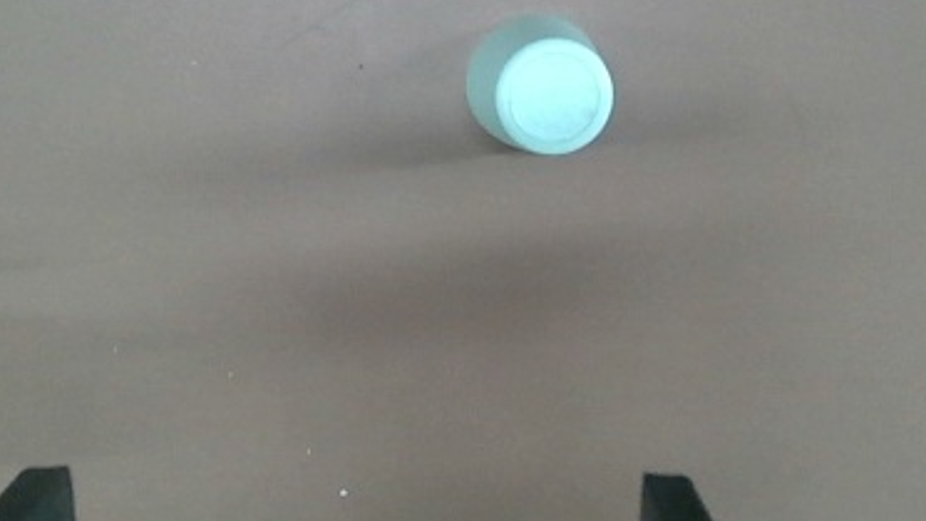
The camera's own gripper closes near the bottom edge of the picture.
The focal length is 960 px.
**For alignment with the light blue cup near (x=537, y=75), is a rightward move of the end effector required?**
yes

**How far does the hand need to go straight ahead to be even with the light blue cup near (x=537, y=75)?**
28 centimeters

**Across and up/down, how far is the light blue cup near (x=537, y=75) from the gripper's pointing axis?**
right 6 centimeters and up 6 centimeters

